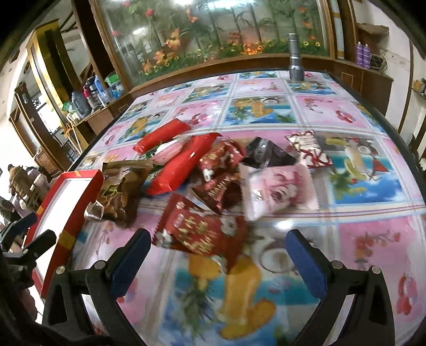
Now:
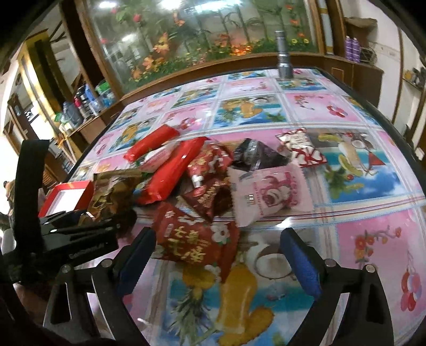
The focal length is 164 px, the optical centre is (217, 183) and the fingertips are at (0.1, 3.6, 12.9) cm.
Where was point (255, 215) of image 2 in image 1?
[264, 210]
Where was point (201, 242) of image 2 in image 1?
[210, 233]
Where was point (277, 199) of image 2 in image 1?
[284, 196]
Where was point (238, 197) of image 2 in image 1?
[248, 192]
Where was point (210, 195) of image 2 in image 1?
[220, 189]
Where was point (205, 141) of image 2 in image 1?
[217, 137]
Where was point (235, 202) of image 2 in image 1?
[245, 197]
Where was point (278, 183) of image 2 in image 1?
[286, 181]
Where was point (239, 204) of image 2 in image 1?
[248, 199]
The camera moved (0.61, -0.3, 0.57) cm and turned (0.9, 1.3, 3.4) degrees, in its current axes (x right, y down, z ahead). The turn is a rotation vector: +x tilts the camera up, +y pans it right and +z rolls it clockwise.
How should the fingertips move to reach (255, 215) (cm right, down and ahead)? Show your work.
Match in image 1: (264, 210)
Lens distortion: small
Corrected for the turn = (264, 210) rotated by (-0.9, -1.3, -3.4) degrees = (262, 210)
Disparity in x = 262 - 255 = 7 px, too small to triangulate
Depth ≈ 12.6 cm
Right of the camera ≈ 3.1 cm
Down from the camera ≈ 2.5 cm
From the fingertips = (right, down, depth) - fingertips = (3.1, 2.5, 12.6) - (0.1, 3.6, 12.9) = (3.0, -1.1, -0.3) cm
Between the fingers? maybe
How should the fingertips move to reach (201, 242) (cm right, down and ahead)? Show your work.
Match in image 1: (210, 233)
Lens distortion: small
Corrected for the turn = (210, 233) rotated by (-0.9, -1.3, -3.4) degrees = (209, 236)
Disparity in x = 209 - 201 = 8 px, too small to triangulate
Depth ≈ 12.0 cm
Right of the camera ≈ -1.2 cm
Down from the camera ≈ 4.5 cm
From the fingertips = (right, down, depth) - fingertips = (-1.2, 4.5, 12.0) - (0.1, 3.6, 12.9) = (-1.3, 0.9, -0.9) cm
Between the fingers? yes
